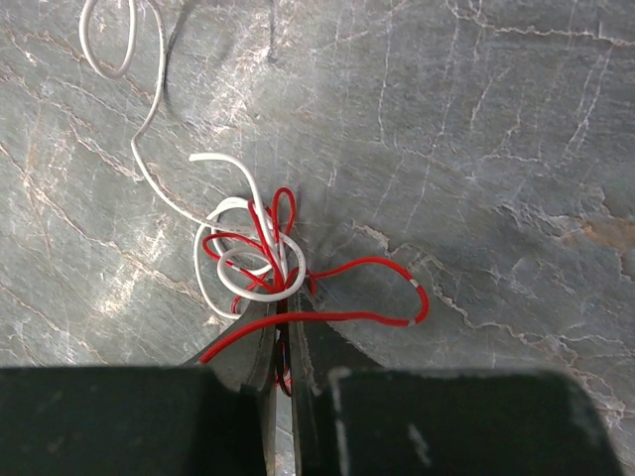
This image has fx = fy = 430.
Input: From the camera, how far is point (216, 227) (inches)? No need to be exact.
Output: 6 in.
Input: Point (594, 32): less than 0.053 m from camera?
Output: No.
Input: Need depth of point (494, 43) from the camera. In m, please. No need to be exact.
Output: 0.11 m.
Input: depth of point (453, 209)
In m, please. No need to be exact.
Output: 0.13 m.
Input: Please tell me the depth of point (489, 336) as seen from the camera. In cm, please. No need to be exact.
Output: 14 cm.
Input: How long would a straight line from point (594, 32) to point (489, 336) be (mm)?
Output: 86 mm.
